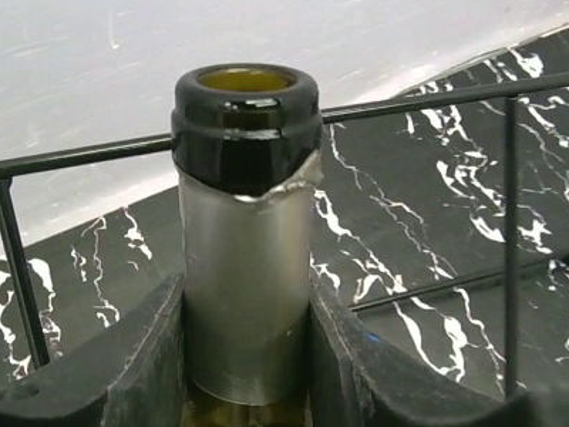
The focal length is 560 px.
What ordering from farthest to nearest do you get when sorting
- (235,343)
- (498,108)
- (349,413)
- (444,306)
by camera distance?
(498,108)
(444,306)
(235,343)
(349,413)

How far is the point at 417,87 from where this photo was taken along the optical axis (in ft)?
1.599

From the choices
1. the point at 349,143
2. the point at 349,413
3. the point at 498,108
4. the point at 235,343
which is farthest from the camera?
the point at 498,108

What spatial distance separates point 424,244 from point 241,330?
31.0 cm

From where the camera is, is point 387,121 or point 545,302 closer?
point 545,302

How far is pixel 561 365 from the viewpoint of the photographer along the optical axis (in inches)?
14.67

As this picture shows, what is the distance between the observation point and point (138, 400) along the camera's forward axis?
7.6cm

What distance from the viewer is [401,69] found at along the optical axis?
472mm

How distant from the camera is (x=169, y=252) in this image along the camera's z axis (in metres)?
0.373

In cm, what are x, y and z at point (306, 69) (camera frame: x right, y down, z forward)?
(1.5, -10.2, 39.8)

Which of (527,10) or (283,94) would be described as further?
(527,10)

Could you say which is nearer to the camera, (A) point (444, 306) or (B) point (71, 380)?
(B) point (71, 380)

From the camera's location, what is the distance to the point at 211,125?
3.82 inches

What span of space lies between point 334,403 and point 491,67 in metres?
0.496

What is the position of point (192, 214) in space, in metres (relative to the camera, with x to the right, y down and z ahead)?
(-0.018, 0.000, 0.110)

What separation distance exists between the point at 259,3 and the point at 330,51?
88 millimetres

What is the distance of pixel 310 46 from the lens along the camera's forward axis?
1.252 ft

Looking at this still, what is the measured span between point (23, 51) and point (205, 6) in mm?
99

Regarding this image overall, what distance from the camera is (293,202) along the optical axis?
0.355ft

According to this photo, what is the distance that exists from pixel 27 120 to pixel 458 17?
343 mm

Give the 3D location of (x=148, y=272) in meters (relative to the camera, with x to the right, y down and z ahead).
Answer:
(-0.090, 0.039, 0.363)

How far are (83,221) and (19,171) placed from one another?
230 millimetres

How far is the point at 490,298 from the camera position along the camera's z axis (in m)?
0.390
